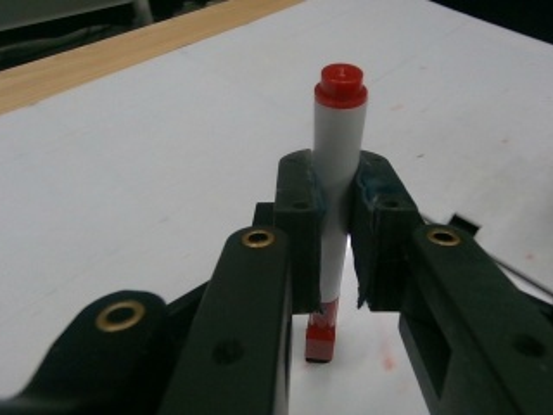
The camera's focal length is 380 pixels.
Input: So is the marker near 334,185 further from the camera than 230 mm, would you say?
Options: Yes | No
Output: No
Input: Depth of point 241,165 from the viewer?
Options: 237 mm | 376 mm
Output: 237 mm
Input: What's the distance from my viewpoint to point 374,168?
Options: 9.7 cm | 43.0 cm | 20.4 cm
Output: 9.7 cm
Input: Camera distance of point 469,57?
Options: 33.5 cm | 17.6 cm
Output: 33.5 cm
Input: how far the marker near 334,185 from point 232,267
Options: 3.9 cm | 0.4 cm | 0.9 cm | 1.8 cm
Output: 3.9 cm
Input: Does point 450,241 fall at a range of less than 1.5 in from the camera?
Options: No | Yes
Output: No
